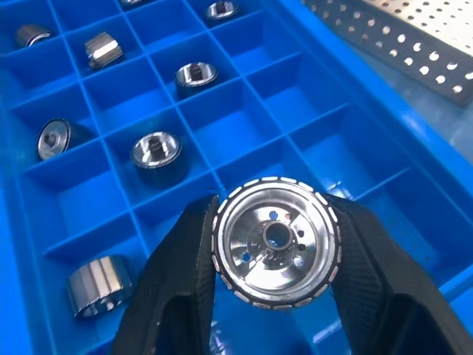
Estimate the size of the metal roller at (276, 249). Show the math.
Real span ≈ 3.7 cm
Opposite edges: (276, 177), (276, 309)
Apparent span = 309 − 177 = 132 px
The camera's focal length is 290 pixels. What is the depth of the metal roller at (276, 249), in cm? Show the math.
Depth = focal length × real span / apparent span = 290 × 3.7 / 132 = 8.1 cm
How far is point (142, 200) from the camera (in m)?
0.187
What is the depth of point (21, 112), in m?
0.197
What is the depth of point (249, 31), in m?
0.237
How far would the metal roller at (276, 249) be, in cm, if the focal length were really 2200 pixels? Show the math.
Depth = focal length × real span / apparent span = 2200 × 3.7 / 132 = 61.7 cm
